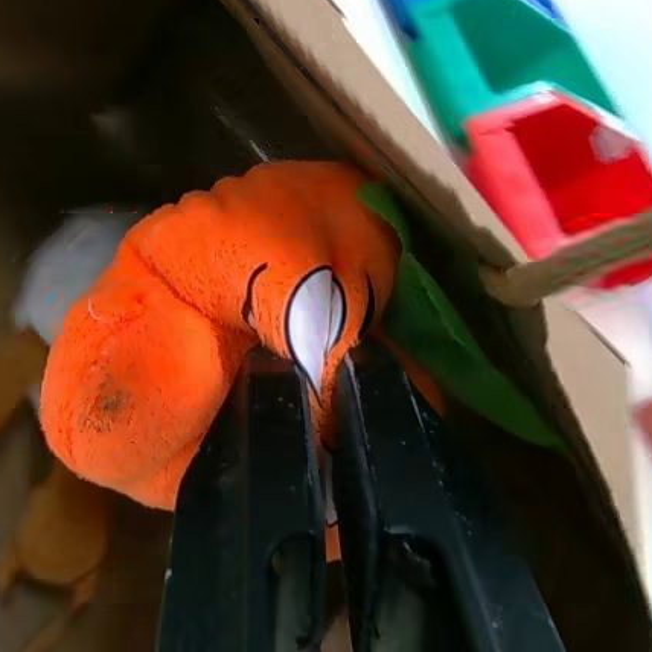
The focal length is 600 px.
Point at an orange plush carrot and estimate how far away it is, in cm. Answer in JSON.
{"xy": [274, 259], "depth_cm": 9.1}
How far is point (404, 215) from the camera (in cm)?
9.7
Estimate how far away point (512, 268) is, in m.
0.08
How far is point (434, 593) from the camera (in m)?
0.06
